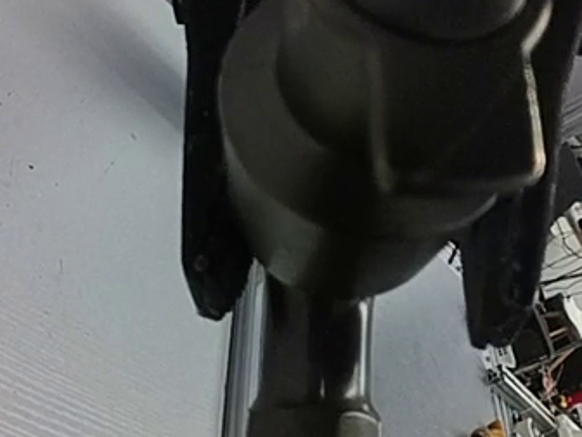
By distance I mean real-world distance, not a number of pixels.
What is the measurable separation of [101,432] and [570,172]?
1.49m

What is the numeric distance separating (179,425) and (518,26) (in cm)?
35.7

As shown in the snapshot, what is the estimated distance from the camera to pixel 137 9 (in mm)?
557

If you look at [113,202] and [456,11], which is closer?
[456,11]

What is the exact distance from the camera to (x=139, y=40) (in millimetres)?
533

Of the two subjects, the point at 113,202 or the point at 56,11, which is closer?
the point at 113,202

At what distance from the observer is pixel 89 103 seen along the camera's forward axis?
43.7 cm

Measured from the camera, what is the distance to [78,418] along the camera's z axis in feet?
1.00

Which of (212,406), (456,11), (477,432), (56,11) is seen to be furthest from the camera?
(477,432)

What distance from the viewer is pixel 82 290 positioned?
352 millimetres

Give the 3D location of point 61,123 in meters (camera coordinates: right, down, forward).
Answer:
(-0.166, -0.067, 0.401)

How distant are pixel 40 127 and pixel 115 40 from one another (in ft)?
0.50

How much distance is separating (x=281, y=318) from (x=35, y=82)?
0.38 meters

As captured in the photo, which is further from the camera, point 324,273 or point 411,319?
point 411,319

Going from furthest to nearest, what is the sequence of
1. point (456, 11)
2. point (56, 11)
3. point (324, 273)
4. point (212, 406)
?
point (56, 11) > point (212, 406) > point (324, 273) > point (456, 11)

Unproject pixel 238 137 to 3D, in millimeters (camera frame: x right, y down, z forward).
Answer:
(-6, -9, 67)

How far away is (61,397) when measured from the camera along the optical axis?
0.30m

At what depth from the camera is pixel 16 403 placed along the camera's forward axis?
0.28 m

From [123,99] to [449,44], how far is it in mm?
458

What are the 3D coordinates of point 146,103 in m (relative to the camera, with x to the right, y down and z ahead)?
(-0.127, -0.100, 0.497)

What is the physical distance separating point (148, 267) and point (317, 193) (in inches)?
14.28

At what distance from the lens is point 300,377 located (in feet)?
0.28

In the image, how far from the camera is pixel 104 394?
12.97 inches
